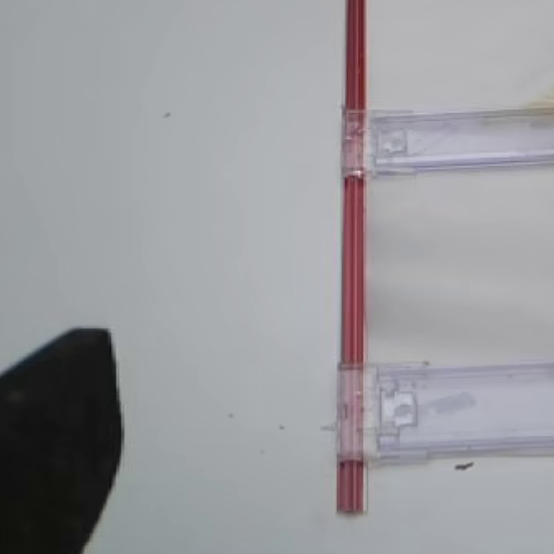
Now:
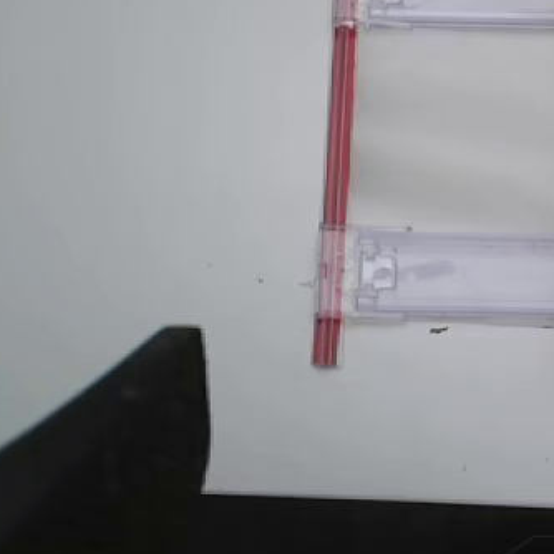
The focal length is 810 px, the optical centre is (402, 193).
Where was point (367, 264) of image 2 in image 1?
[387, 401]
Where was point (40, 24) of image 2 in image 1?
[70, 198]
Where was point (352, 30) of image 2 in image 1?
[360, 179]
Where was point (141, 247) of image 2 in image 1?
[164, 401]
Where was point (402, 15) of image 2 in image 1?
[406, 162]
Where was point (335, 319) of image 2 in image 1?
[358, 461]
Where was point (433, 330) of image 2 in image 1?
[459, 467]
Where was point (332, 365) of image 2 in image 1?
[357, 511]
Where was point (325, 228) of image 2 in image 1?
[343, 368]
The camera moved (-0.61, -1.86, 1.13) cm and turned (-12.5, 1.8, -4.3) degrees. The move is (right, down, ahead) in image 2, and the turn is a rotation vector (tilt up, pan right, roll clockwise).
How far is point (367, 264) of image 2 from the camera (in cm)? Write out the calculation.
Match in image 1: (387, 401)
Lens distortion: small
Corrected for the turn = (387, 401) rotated by (12.5, -1.8, 4.3) degrees = (354, 218)
Disparity in y = 218 - 264 = -46 px
Pixels from centre = 218 - 193 = 25 px
Depth = (focal length * move down - pixels from centre * move ahead) / disparity = (810 * (-1.86) - 25 * 1.13) / (-46) = (-1506.6 - 28.25) / (-46) = -1534.85 / (-46) = 33.4 cm
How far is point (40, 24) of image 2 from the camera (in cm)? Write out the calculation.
Match in image 1: (70, 198)
Lens distortion: small
Corrected for the turn = (70, 198) rotated by (12.5, -1.8, 4.3) degrees = (38, -10)
Disparity in y = -10 - 24 = -34 px
Pixels from centre = -10 - 193 = -203 px
Depth = (focal length * move down - pixels from centre * move ahead) / disparity = (810 * (-1.86) - (-203) * 1.13) / (-34) = (-1506.6 - (-229.39)) / (-34) = -1277.21 / (-34) = 37.6 cm
